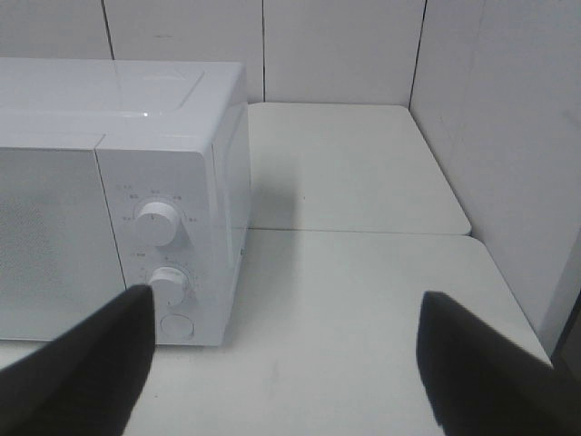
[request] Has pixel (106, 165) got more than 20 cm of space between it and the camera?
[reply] yes
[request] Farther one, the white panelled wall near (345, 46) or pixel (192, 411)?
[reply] the white panelled wall near (345, 46)
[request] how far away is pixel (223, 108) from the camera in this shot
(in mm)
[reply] 461 mm
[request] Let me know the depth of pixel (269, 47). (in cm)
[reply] 102.5 cm
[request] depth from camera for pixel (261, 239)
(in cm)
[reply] 67.8 cm
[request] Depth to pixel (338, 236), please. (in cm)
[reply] 68.8 cm
